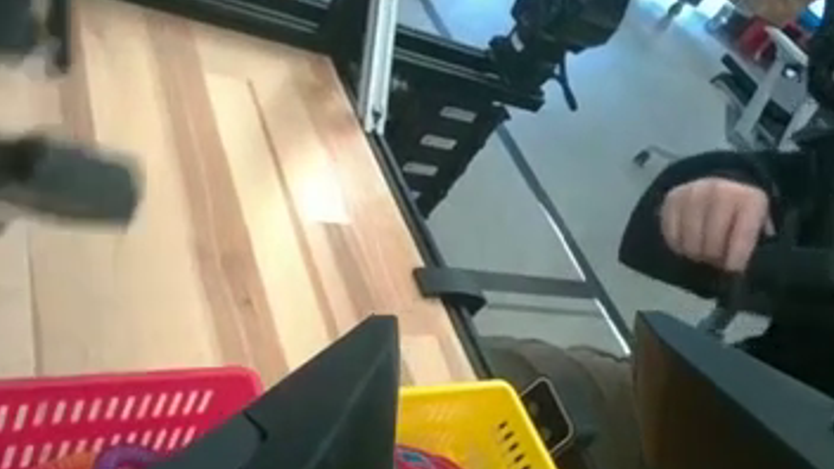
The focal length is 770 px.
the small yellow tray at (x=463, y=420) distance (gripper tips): 356 millimeters
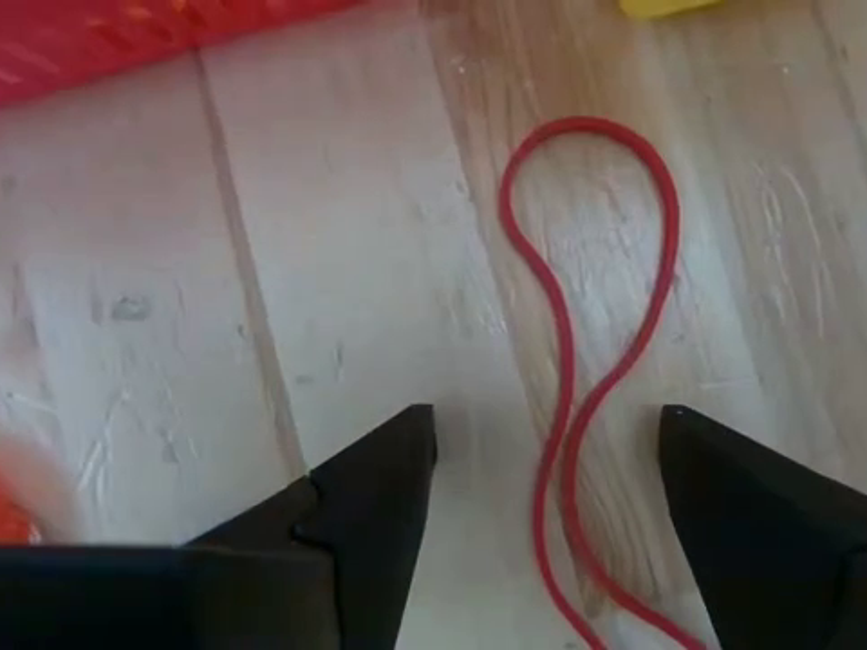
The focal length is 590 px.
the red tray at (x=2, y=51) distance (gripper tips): 111 millimeters
